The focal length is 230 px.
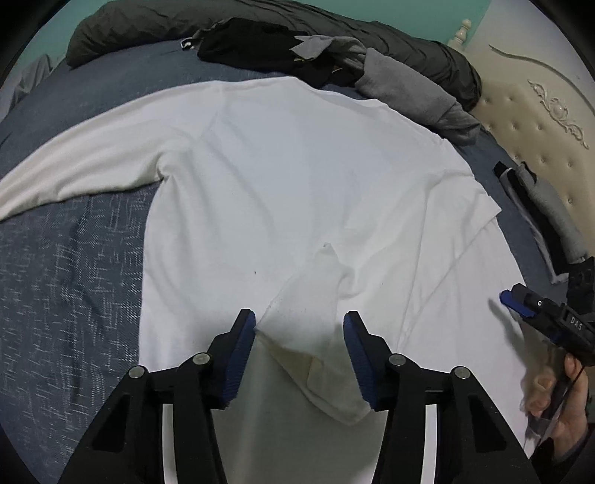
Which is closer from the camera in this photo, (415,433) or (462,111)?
(415,433)

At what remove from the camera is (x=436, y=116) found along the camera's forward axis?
0.397 meters

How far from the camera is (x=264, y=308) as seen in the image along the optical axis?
0.457 feet

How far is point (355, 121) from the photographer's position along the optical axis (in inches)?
11.52

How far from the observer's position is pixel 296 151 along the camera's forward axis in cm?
21.7

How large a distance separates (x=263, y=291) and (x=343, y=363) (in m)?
0.068

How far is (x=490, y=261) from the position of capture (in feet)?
0.758

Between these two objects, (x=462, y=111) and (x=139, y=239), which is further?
(x=462, y=111)

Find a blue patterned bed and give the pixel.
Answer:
[67,282]

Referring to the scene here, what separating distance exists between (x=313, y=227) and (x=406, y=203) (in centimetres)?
11.2

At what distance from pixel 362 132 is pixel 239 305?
0.273m

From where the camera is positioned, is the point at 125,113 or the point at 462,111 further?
the point at 462,111

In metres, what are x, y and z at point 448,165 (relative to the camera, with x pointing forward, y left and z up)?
(0.308, -0.251, 0.145)

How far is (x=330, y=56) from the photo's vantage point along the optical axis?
1.293 ft

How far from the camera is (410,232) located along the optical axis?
200 millimetres

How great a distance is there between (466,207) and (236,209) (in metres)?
0.306

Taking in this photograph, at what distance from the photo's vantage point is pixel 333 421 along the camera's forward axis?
114 mm

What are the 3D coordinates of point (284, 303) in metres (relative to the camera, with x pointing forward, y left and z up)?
(0.140, 0.009, -0.032)
